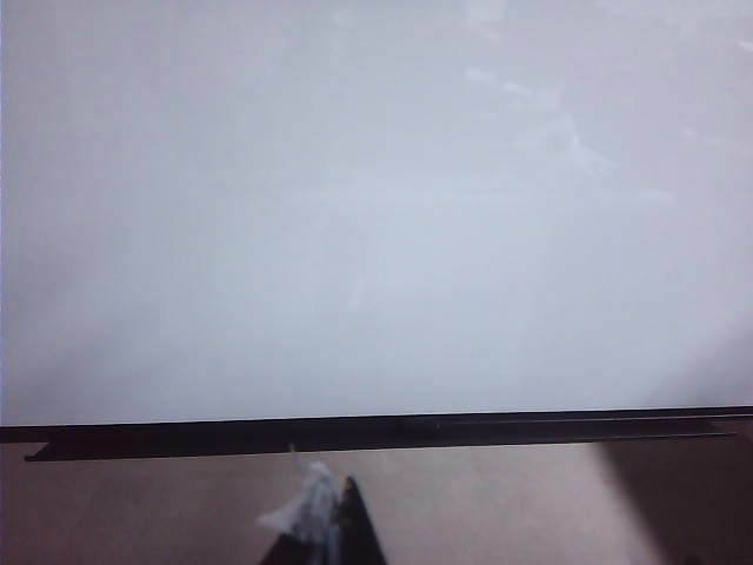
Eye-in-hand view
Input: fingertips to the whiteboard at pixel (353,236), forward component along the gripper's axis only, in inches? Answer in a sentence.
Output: Ignoring sideways offset, the whiteboard at pixel (353,236) is ahead of the fingertips along the approach axis by 11.9 in.
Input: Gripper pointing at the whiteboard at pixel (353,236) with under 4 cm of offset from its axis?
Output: no
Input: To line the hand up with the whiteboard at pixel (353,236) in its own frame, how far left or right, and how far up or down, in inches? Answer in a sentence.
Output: To center the whiteboard at pixel (353,236) on the tool axis, the gripper moves 0.7 in to the left and 3.3 in down.
